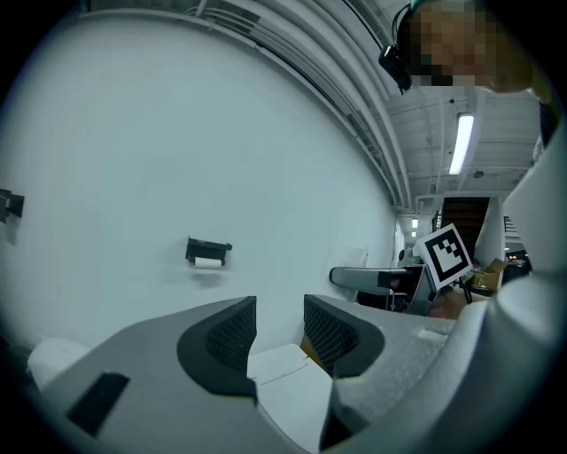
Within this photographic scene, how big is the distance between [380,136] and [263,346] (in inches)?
98.17

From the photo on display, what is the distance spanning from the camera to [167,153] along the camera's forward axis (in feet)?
1.430

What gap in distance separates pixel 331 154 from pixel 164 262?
151.3 centimetres

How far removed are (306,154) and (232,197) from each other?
68.0 cm

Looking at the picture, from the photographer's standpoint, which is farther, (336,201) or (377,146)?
(377,146)

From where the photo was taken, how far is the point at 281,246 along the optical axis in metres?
0.823

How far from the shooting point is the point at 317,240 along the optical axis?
104.6 cm

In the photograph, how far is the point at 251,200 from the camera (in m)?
0.697

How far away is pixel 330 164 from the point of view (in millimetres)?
1177

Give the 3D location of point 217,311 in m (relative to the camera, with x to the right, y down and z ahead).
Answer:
(-0.041, 0.053, 0.070)

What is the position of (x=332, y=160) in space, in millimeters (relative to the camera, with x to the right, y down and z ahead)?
(484, -649, 1198)

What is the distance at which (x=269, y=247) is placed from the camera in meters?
0.773

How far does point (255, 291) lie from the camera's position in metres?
0.717

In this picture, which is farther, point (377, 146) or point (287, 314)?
point (377, 146)

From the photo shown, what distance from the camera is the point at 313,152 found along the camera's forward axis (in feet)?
3.340

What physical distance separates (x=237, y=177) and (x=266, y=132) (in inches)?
14.91

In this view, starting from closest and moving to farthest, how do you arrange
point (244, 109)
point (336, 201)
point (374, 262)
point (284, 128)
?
point (244, 109) → point (284, 128) → point (336, 201) → point (374, 262)
